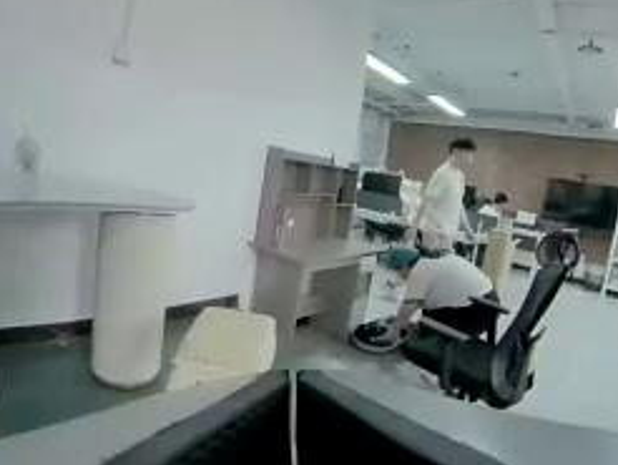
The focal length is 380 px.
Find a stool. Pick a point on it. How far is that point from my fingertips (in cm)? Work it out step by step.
Where the fingertips would meet: pixel (307, 362), depth ~ 11.0 cm
Stool: pixel (222, 345), depth ~ 102.3 cm
Ahead = object depth - fingertip depth = 102.3 - 11.0 = 91.3 cm
Right of the fingertips ~ -17.6 cm
Down from the fingertips ~ 39.5 cm
Total distance = sqrt(ahead**2 + right**2 + down**2) = sqrt(91.3**2 + (-17.6)**2 + 39.5**2) = 101.0 cm
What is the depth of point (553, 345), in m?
2.682
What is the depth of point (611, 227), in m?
4.458
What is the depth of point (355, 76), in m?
2.801
